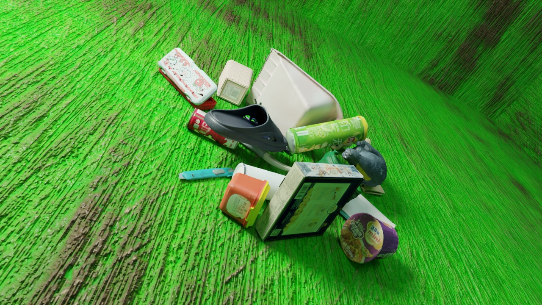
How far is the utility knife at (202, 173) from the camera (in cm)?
86.2
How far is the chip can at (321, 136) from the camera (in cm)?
105.7
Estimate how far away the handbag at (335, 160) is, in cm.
99.5
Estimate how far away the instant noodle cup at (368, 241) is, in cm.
89.5
